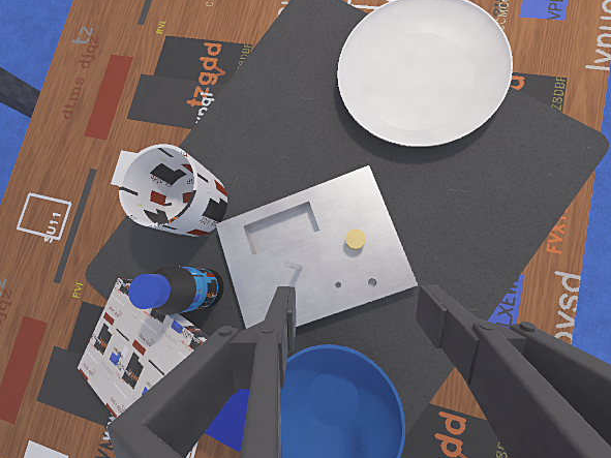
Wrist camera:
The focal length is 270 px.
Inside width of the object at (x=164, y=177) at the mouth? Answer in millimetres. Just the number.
81
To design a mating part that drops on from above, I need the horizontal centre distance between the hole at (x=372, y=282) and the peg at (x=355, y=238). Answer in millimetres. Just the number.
49
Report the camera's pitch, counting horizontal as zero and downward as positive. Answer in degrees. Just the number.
76
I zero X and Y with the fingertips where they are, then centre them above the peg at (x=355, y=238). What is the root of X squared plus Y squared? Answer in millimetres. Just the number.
55
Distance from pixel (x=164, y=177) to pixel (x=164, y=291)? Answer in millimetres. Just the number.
164
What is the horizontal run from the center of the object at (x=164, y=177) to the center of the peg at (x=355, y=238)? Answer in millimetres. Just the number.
208
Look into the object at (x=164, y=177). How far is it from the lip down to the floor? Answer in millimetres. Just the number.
65
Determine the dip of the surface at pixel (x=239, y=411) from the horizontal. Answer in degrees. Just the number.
0
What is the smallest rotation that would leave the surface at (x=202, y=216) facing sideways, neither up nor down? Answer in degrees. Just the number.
1
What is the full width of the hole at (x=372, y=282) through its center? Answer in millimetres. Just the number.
9
